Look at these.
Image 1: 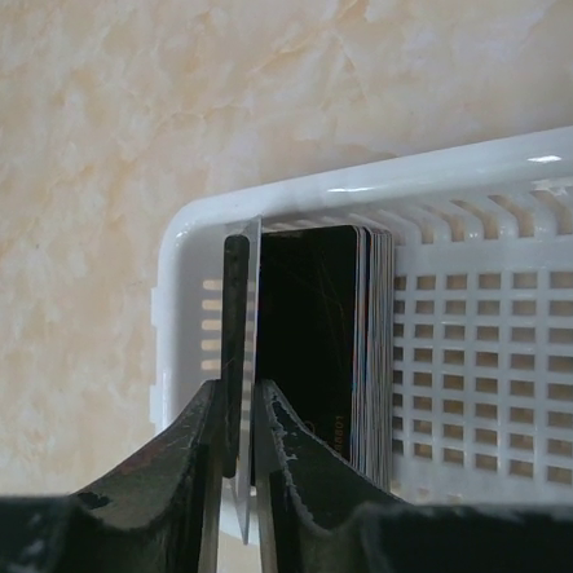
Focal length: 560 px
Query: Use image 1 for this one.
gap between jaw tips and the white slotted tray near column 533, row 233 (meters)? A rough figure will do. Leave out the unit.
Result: 0.09
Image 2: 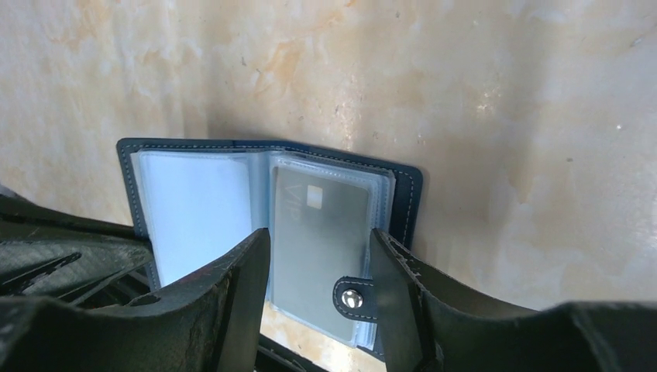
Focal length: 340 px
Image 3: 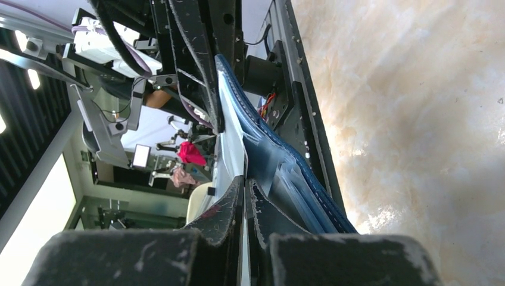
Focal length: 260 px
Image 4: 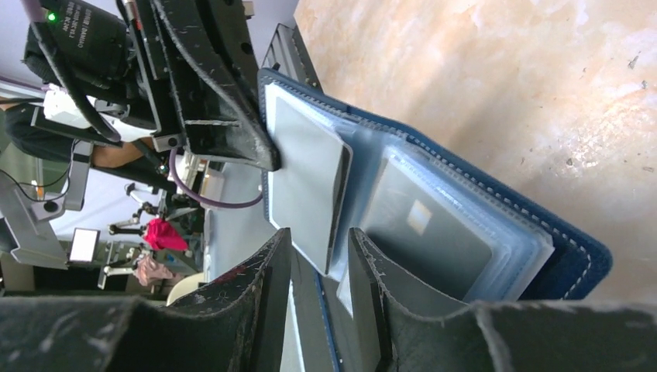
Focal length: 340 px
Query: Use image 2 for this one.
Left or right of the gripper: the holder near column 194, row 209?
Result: left
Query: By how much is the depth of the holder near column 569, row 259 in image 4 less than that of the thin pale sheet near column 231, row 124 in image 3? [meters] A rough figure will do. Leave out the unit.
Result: 0.06
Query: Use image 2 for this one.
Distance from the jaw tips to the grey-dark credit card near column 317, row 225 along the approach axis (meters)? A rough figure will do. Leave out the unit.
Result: 0.01
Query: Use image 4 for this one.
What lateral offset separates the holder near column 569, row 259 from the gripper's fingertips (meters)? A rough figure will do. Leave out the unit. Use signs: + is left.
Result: -0.07
